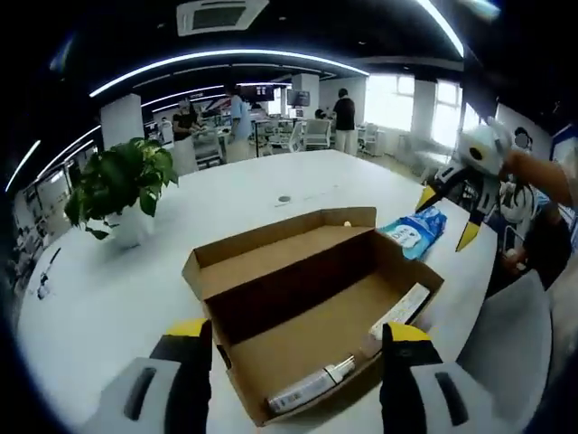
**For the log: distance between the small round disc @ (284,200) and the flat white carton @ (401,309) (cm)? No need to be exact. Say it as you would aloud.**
Forty-six centimetres.

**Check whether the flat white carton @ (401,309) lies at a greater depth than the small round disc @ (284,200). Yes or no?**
No.

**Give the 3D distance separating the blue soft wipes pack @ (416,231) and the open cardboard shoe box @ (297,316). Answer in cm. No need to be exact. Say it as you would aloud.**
Thirty-three centimetres.

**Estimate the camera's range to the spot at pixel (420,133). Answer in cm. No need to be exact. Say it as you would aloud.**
Three hundred thirty centimetres.

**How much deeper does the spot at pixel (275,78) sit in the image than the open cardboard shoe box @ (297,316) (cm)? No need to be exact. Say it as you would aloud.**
Four hundred forty-six centimetres.

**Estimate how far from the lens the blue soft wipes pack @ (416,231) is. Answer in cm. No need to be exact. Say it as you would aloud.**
Thirty-nine centimetres.

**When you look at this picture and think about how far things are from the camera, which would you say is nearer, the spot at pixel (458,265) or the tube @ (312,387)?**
The tube @ (312,387).

